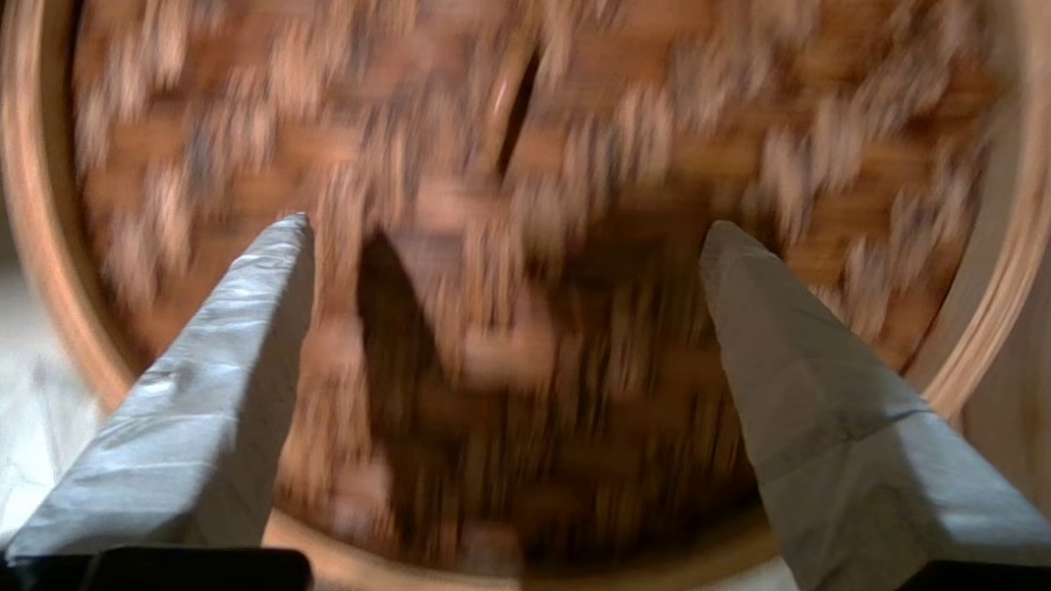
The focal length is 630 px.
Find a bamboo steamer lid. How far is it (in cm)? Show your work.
Position in the image: (508, 424)
Endpoints: (19, 242), (1042, 242)
Span in pixels = 1042 - 19 = 1023 px
Physical span: about 26.3 cm
Distance = focal length * physical span / span in pixels = 630 * 26.3 / 1023 = 16.2 cm
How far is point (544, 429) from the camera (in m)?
0.168
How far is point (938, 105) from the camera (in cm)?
15.3
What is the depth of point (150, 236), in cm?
18.0
